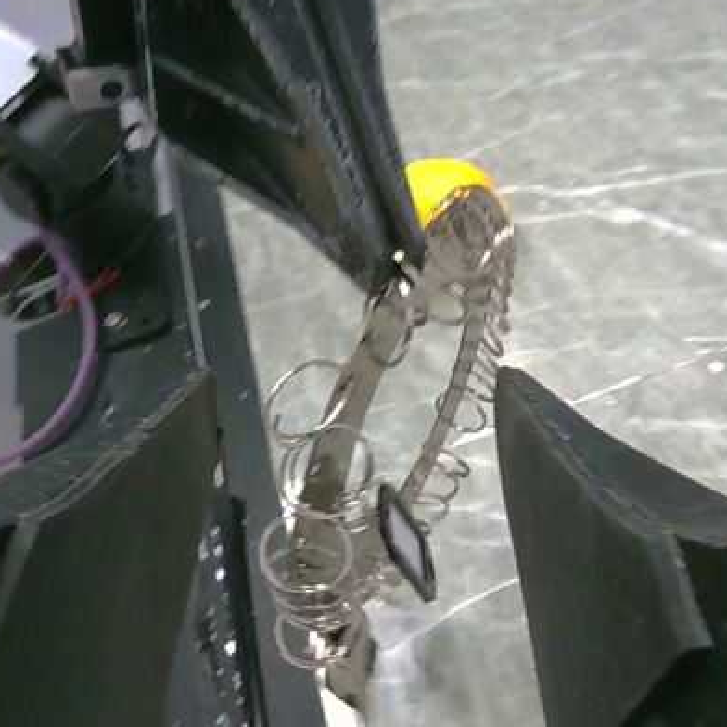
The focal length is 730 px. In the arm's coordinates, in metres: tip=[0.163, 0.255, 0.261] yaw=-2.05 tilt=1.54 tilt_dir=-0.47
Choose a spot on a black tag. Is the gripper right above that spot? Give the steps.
Black tag: pixel (408, 548)
Going straight down, the gripper lands at: (483, 656)
Offset right in the image: about 0.001 m
Offset up in the image: about -0.014 m, after correcting for the viewing angle (in raw pixels, the point is above the landing spot)
Image right, in the arm's axes = (cos(yaw), sin(yaw)) = (cos(-2.05), sin(-2.05)) = (-0.461, -0.887)
Image up, in the arm's axes = (-sin(yaw), cos(yaw)) = (0.887, -0.461)
Move = offset right * image right + offset up * image up = 0.001 * (-0.461, -0.887) + (-0.014) * (0.887, -0.461) = (-0.013, 0.006) m
Goal = tip + move = (0.163, 0.255) + (-0.013, 0.006) = (0.150, 0.261) m
Distance to move = sqrt((-0.013)^2 + 0.006^2) = 0.014 m
Lined up (within 0.02 m)? 0.014 < 0.02, so yes
